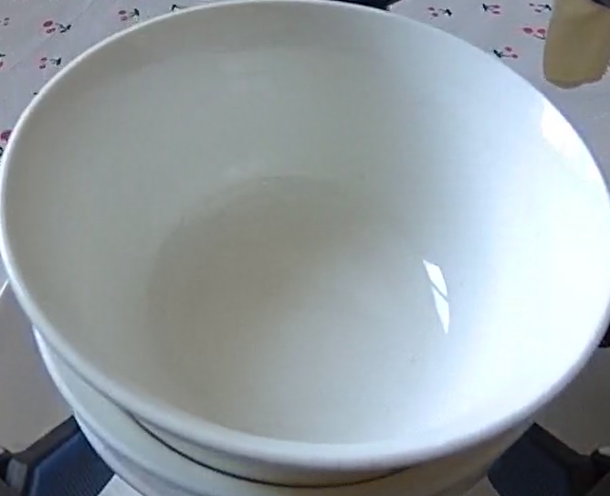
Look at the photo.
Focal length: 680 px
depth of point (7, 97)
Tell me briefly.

Approximately 306 mm.

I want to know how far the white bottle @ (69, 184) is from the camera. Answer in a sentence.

I can't answer that: there isn't a white bottle in the photo.

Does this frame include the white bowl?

Yes

